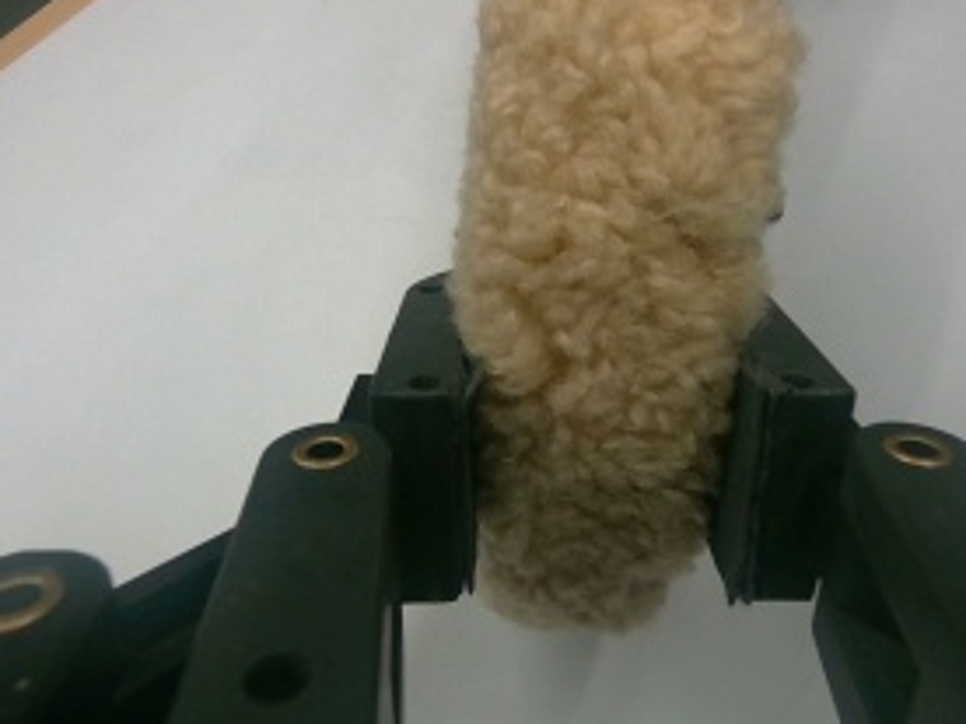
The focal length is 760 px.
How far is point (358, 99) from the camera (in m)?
0.298
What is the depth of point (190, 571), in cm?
7.1
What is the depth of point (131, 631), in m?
0.067
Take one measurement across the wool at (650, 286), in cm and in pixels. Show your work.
Physical size ≈ 3.7 cm
Endpoints: (455, 263), (764, 300)
Apparent size = √((764 - 455)² + (300 - 263)²) = 311 px
